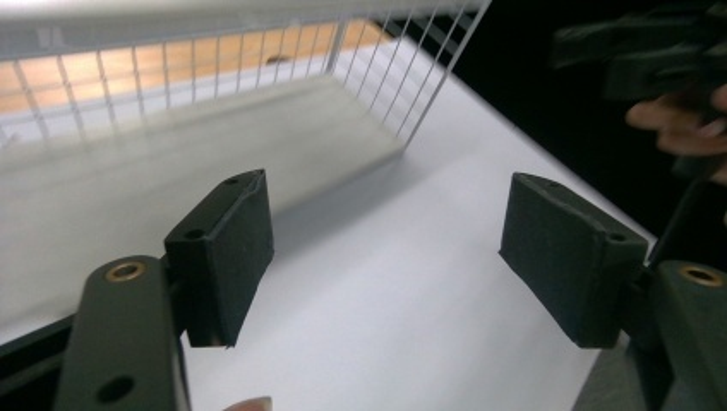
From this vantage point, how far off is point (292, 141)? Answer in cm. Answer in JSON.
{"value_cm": 38.7}
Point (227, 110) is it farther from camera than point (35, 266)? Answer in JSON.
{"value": true}
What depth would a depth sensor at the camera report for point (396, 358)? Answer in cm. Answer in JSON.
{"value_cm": 29.7}
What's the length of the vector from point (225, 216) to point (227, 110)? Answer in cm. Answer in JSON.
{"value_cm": 34.1}
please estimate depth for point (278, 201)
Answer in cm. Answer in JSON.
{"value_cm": 33.5}
